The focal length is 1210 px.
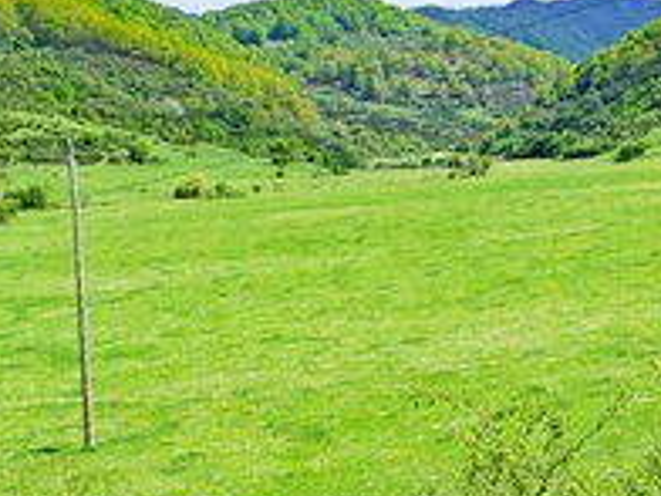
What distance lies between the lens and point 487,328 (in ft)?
170

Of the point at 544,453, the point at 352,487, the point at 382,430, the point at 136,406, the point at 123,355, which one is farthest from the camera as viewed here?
the point at 123,355

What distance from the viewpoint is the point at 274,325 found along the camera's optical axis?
60685 millimetres

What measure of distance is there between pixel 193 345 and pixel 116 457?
18.5m

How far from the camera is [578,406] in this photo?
36021mm

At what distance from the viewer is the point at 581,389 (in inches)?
1500

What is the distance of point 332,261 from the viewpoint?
80.1 m

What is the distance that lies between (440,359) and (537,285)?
1581 cm

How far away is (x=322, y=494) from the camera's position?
32168mm

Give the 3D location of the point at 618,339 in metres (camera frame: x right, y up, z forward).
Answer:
(10.85, -3.45, 45.00)

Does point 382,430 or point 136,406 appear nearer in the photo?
point 382,430

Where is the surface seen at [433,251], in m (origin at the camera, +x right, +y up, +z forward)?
(6.81, -0.21, 79.48)

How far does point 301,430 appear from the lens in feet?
131

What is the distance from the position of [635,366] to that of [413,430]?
8.10m

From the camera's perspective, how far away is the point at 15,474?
39.0 metres

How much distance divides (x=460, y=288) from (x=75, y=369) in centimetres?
1954

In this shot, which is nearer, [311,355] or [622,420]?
[622,420]

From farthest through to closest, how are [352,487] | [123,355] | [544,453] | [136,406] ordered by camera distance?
[123,355], [136,406], [352,487], [544,453]

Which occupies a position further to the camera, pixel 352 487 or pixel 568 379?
pixel 568 379

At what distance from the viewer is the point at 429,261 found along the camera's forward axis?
74931 mm

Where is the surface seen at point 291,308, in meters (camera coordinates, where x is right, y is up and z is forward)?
(-1.89, -3.11, 64.78)

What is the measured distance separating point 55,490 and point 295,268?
145 feet

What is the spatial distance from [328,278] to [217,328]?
12.8 meters
